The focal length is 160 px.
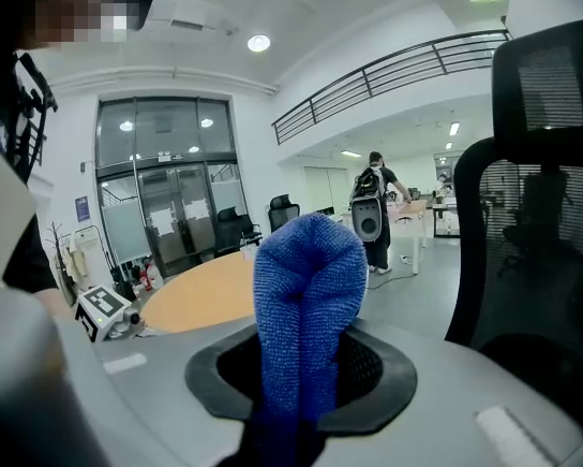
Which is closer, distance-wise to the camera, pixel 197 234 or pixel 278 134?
pixel 197 234

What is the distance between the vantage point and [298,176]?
5.591 m

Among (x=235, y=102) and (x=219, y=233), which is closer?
(x=219, y=233)

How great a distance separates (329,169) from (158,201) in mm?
6253

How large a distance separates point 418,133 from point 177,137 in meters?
6.246

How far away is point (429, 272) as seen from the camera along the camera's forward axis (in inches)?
59.73

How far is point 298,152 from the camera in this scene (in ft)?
14.460

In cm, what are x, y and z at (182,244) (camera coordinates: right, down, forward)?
(-272.2, 26.5, 367.5)

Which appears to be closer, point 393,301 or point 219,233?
point 393,301

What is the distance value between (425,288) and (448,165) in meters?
6.432

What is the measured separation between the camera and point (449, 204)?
212.5cm

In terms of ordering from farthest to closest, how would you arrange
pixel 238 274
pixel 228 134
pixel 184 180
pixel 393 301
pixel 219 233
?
pixel 228 134 > pixel 184 180 > pixel 219 233 > pixel 393 301 > pixel 238 274

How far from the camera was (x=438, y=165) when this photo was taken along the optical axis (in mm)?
4671

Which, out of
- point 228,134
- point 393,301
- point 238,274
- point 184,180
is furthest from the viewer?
point 228,134

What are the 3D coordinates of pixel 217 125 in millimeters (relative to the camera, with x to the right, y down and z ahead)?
(-2209, -3133, 4019)

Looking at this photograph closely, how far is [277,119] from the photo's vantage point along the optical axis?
4486 mm

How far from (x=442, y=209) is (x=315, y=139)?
10.837 ft

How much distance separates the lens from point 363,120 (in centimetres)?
277.8

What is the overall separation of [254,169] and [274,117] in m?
1.969

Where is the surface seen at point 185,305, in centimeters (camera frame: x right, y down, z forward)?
(-43.7, 29.3, 57.7)

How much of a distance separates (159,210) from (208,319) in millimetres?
4119

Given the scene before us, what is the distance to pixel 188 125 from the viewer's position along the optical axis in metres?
3.516

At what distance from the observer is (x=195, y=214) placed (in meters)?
3.844
